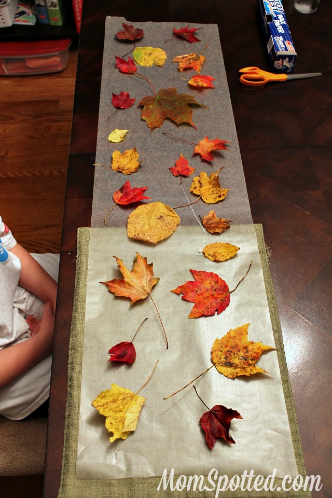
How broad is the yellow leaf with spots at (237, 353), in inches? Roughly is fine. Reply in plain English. The span of the yellow leaf with spots at (237, 353) from edge to edge is 4 in.
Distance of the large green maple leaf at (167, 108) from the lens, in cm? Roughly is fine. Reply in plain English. From where the picture was taken, the large green maple leaf at (167, 108) is about 134 cm away.
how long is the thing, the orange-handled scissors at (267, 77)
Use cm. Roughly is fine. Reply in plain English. The estimated length of the orange-handled scissors at (267, 77) is 19 cm.
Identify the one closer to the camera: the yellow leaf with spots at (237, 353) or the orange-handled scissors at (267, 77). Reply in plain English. Measured from the camera, the closer of the yellow leaf with spots at (237, 353) and the orange-handled scissors at (267, 77) is the yellow leaf with spots.
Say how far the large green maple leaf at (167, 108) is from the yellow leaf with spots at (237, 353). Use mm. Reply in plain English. A string stretched from the large green maple leaf at (167, 108) to the yellow leaf with spots at (237, 353) would measure 596 mm.
